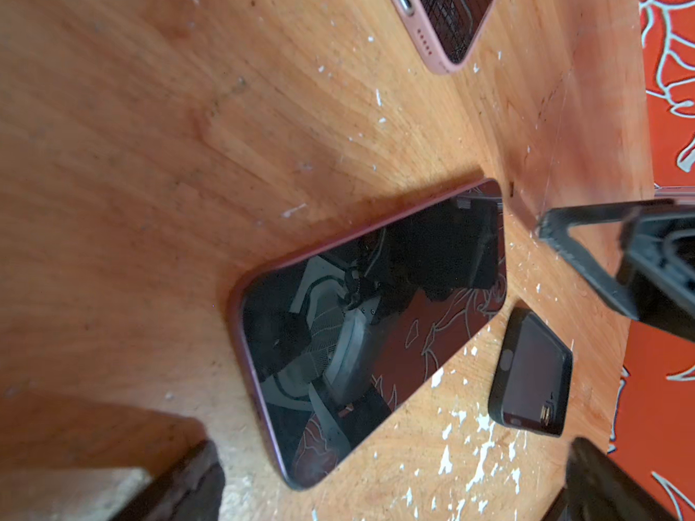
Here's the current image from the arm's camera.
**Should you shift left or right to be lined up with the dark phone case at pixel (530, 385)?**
It's right for the dark phone case at pixel (530, 385).

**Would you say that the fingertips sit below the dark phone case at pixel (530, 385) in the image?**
Yes.

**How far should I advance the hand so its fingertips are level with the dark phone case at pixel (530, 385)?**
14 centimeters along the approach axis.

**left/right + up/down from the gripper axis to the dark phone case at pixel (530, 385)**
The alignment correction needed for the dark phone case at pixel (530, 385) in gripper coordinates is 11 centimeters to the right and 12 centimeters down.

